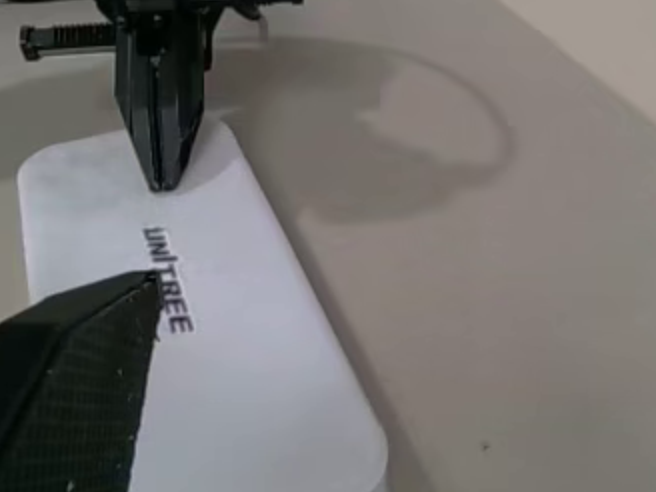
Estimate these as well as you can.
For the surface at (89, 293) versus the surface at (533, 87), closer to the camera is the surface at (89, 293).
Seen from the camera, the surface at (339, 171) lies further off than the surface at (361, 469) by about 5.0 inches.
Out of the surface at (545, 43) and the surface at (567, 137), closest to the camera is the surface at (567, 137).
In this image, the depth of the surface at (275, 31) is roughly 17.5 inches.
